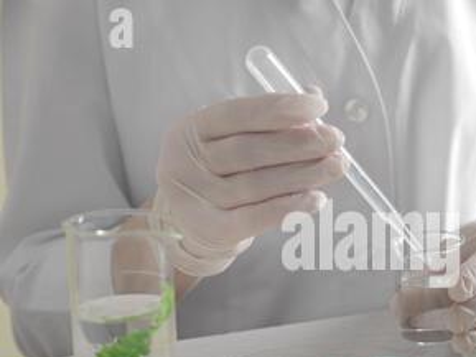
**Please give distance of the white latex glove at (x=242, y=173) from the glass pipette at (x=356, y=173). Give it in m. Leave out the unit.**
0.073

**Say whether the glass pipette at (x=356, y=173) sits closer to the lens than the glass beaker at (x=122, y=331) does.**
No.

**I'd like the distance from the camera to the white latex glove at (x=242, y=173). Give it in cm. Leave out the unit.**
87.4

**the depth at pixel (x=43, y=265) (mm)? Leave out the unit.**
964

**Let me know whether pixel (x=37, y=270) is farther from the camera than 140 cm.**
No.

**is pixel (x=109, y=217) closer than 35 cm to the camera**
No.

